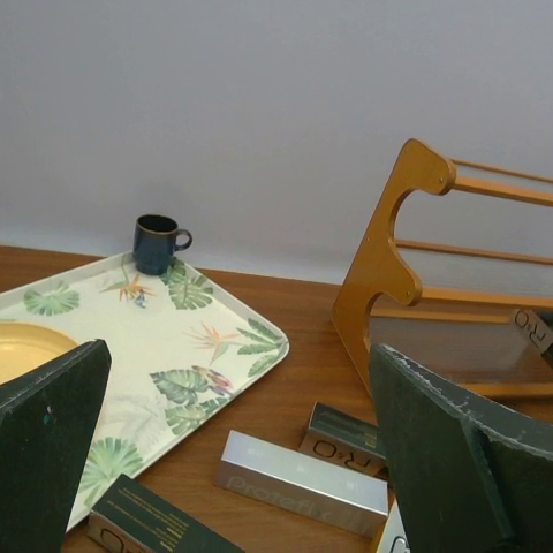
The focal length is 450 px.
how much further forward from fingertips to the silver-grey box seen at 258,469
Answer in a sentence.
The axial distance from the jaws to the silver-grey box seen at 258,469 is 70mm.

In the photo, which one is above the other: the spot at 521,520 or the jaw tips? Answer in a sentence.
In the photo, the jaw tips are above the spot at 521,520.

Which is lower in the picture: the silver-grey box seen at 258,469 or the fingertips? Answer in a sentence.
The silver-grey box seen at 258,469 is lower in the picture.

